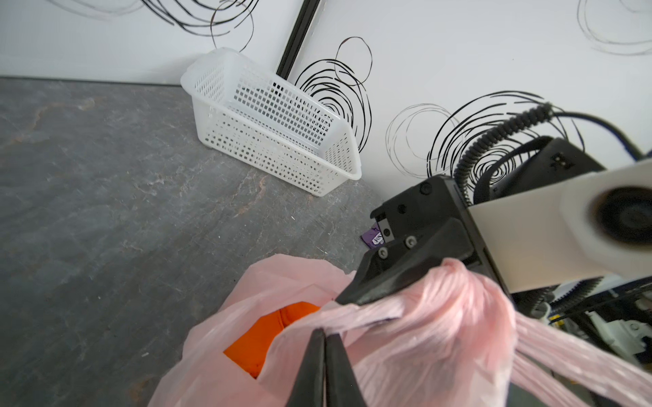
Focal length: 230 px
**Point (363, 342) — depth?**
approximately 9.5 centimeters

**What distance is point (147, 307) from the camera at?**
approximately 24.4 centimeters

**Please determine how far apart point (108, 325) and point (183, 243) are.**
approximately 10.6 centimeters

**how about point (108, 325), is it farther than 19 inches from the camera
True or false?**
false

